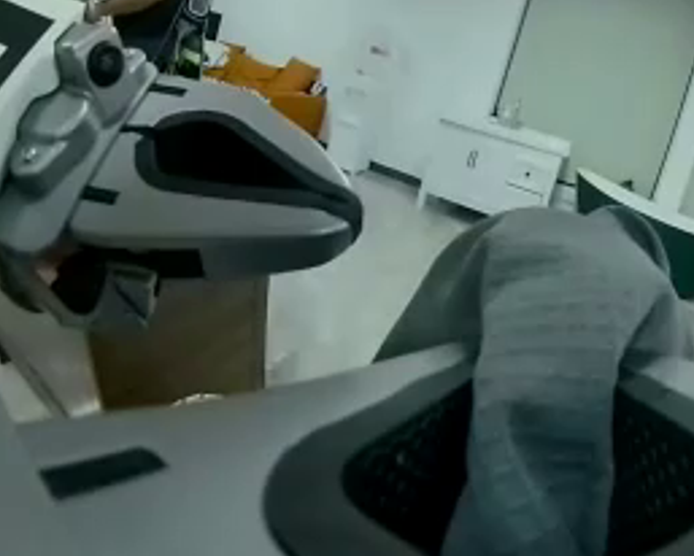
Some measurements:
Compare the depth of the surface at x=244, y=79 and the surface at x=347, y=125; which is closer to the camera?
surface at x=347, y=125
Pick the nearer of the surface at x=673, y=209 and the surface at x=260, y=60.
surface at x=673, y=209
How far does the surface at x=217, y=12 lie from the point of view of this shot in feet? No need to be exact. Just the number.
15
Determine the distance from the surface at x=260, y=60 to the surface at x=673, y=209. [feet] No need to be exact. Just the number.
15
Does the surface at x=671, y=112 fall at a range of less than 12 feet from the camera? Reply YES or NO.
YES
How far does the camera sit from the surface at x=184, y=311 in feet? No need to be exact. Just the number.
3
